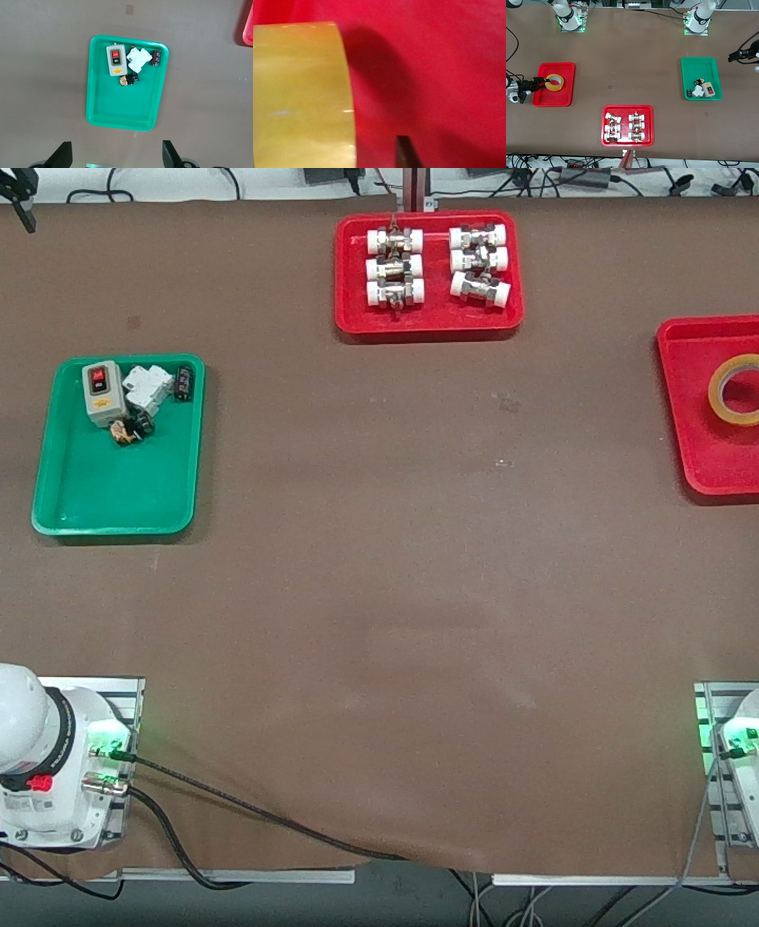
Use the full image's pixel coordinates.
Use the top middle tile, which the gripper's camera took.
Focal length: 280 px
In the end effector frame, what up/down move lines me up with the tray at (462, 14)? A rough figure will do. The tool-frame vertical offset from the gripper line to the tray at (462, 14) comes out to 3 in up.
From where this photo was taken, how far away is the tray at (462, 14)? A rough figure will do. The tray at (462, 14) lies at roughly 6 in from the camera.
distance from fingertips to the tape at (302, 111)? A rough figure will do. Measured at the fingertips, my distance to the tape at (302, 111) is 2 in.
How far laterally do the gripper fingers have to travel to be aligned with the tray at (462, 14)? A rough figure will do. To be in line with the tray at (462, 14), the fingertips should slide 3 in to the right.
